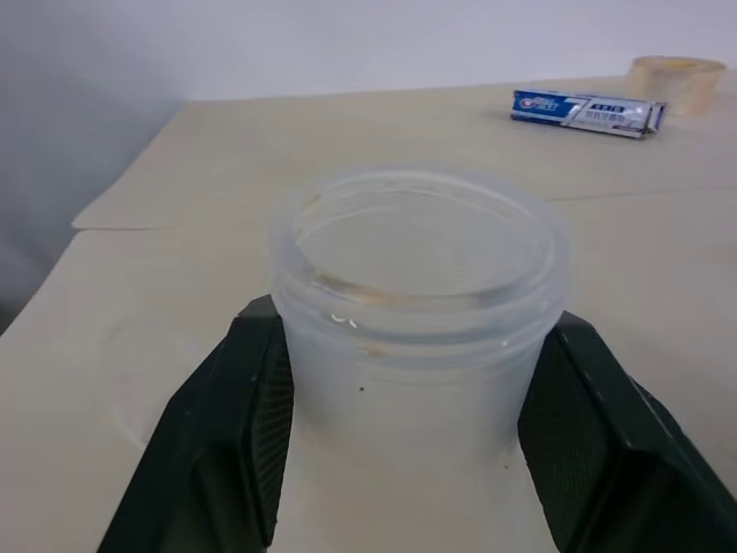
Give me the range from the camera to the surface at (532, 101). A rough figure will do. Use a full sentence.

The z-distance from the camera to the surface at (532, 101) is 52 cm.

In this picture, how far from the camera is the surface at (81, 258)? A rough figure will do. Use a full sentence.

The distance from the camera to the surface at (81, 258) is 30 cm.

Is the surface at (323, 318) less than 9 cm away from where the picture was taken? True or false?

true

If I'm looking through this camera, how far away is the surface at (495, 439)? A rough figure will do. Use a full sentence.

Measured from the camera, the surface at (495, 439) is 8 cm away.

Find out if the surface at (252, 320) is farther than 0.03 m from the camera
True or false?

true

